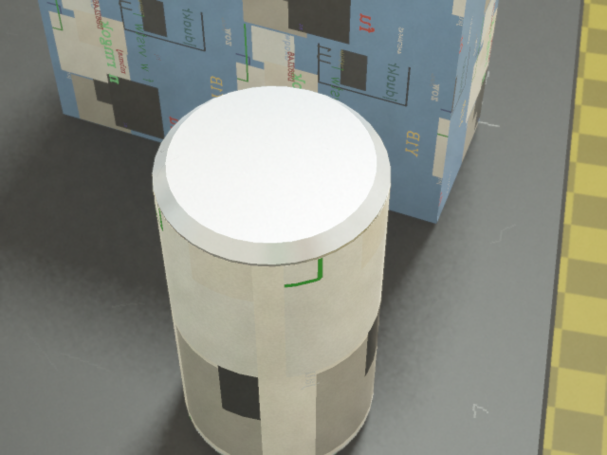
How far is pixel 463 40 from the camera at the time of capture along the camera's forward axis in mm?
401

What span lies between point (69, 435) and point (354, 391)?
104 millimetres

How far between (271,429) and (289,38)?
5.50 inches

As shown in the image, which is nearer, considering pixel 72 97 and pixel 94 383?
pixel 94 383

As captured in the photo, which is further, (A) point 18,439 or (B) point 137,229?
(B) point 137,229

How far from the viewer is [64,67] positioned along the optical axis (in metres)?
0.486

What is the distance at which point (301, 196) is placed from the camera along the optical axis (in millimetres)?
320

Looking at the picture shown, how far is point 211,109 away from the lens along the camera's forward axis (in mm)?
341

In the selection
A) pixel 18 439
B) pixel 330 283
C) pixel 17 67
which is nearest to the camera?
pixel 330 283

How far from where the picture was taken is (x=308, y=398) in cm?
36.6

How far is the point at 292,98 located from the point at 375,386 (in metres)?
0.127

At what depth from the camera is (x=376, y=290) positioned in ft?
1.160

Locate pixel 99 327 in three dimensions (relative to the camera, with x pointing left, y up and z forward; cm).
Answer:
(7.5, -3.7, 44.1)

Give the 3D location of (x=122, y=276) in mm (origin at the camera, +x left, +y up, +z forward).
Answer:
(69, -19, 456)

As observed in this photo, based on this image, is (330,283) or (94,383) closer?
(330,283)

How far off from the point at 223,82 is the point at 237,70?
1.1cm

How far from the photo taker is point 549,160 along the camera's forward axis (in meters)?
0.493

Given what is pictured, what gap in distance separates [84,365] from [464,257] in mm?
149

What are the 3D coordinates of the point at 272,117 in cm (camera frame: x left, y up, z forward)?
(0.9, 3.1, 33.9)

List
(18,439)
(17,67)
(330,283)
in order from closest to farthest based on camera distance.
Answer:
(330,283) < (18,439) < (17,67)

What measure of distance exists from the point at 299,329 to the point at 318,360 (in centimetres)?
2.0

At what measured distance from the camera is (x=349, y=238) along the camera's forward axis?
0.316m

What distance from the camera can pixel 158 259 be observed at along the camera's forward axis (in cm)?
46.1
